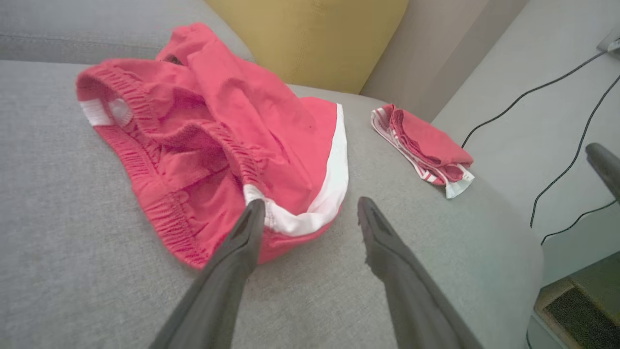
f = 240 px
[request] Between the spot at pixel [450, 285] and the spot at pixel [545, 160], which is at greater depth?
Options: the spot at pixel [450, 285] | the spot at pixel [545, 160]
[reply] the spot at pixel [545, 160]
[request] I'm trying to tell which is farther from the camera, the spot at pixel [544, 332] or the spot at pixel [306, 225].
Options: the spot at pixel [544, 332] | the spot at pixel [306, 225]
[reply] the spot at pixel [544, 332]
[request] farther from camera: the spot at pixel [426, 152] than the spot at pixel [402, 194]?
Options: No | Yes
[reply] Yes
